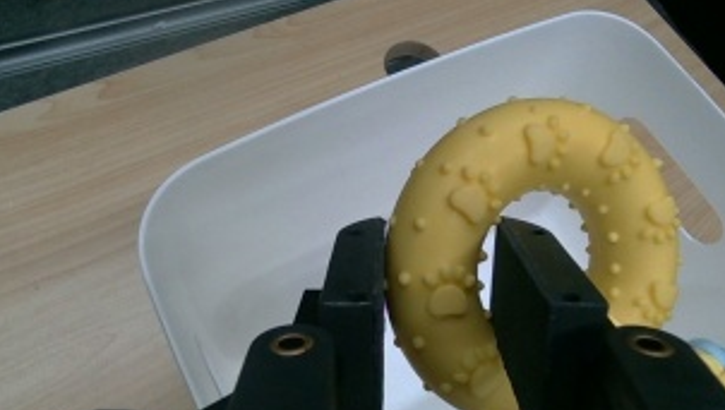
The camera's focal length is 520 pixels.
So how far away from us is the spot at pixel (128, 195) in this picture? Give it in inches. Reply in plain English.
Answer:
Around 13.6 inches.
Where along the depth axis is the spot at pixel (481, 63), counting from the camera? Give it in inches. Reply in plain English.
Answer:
Roughly 9.9 inches.
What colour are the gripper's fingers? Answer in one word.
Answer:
black
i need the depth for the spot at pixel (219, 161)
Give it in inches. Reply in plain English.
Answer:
8.0 inches or so.
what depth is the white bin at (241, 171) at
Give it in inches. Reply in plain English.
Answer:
It's about 8.6 inches away.
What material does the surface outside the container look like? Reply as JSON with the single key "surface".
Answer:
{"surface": "wood"}
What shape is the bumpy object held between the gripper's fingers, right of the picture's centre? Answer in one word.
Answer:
ring
